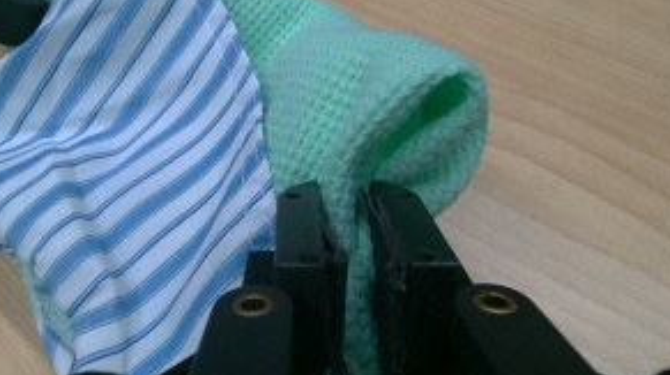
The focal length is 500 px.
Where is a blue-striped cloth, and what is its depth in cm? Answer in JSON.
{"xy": [88, 155], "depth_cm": 13.3}
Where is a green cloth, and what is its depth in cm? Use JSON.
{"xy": [374, 95], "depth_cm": 9.2}
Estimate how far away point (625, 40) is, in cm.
18.7
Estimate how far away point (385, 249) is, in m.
0.081
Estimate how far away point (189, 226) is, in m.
0.109
